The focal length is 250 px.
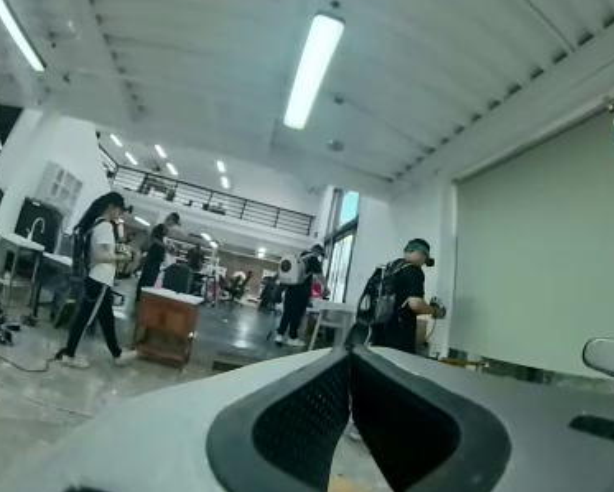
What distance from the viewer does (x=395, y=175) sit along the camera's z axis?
10.841 feet

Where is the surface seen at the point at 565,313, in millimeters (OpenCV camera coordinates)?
(1715, 509, 1155)

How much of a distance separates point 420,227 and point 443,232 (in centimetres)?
36.9

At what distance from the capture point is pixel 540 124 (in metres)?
1.307

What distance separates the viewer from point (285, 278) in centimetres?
326.5

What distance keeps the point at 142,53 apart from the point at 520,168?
12.366ft

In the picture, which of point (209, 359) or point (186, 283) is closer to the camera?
point (209, 359)

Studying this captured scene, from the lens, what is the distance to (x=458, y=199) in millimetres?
2449

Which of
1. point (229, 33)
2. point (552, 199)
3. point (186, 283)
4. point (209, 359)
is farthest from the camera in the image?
point (186, 283)

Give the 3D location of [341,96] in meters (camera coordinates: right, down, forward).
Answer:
(0.299, -1.415, 2.102)

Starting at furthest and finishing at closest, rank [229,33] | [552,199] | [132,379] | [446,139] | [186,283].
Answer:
[186,283] → [446,139] → [132,379] → [229,33] → [552,199]

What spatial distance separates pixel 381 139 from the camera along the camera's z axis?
2.596 metres

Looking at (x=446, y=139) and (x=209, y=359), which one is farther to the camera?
(x=209, y=359)

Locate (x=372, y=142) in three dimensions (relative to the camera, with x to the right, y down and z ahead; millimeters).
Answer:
(755, -1217, 2701)

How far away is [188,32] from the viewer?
162.0cm

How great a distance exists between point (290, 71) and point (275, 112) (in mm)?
548

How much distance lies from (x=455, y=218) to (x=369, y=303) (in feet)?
4.919

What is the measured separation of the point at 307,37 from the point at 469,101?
152.6cm

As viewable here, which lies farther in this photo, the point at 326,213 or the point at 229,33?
the point at 326,213

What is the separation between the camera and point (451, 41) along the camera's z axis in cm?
124.6

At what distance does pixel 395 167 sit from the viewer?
10.168ft

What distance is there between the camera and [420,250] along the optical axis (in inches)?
73.28

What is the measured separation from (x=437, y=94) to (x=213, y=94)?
2.260 meters
